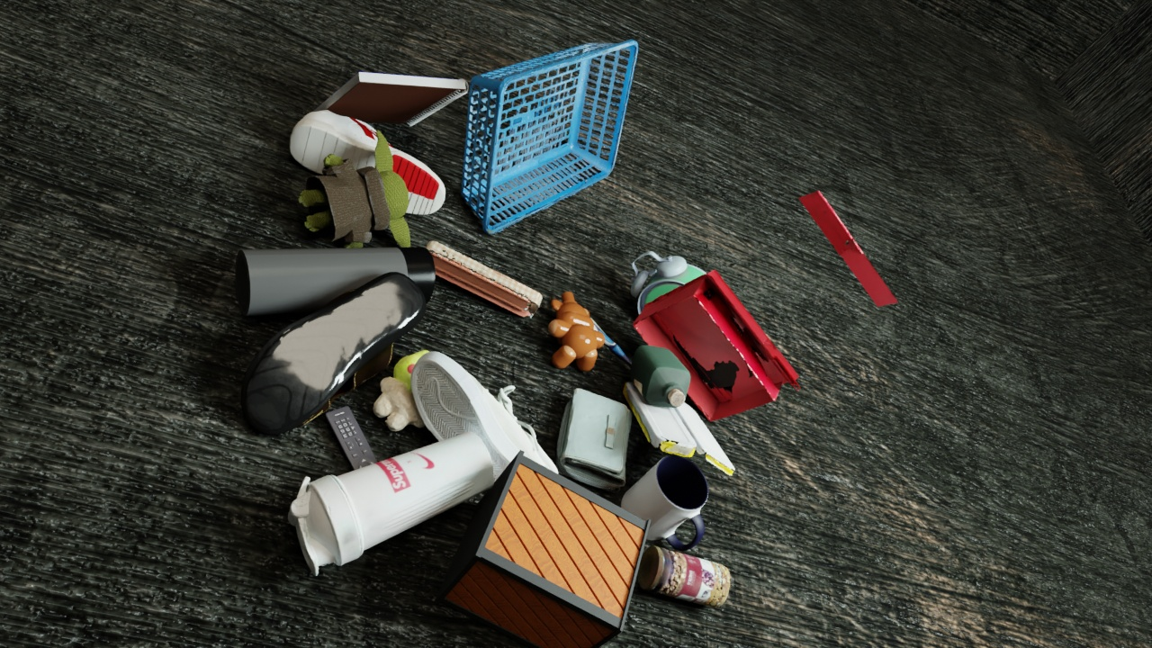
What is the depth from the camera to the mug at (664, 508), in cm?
108.4
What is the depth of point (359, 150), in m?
1.21
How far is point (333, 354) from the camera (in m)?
0.98
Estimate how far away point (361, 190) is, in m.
1.12
